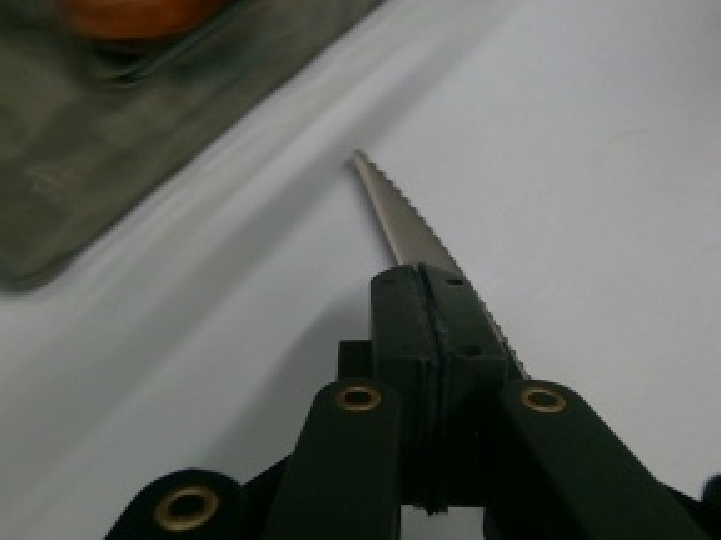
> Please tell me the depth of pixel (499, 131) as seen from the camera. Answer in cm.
14.5 cm.
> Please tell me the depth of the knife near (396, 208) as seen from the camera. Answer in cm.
12.9 cm.
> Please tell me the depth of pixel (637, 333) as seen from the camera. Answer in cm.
11.8 cm.
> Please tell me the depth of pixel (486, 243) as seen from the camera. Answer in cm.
12.7 cm.
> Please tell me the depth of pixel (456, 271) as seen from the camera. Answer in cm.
11.9 cm.
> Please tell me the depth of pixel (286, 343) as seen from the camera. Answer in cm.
11.2 cm.
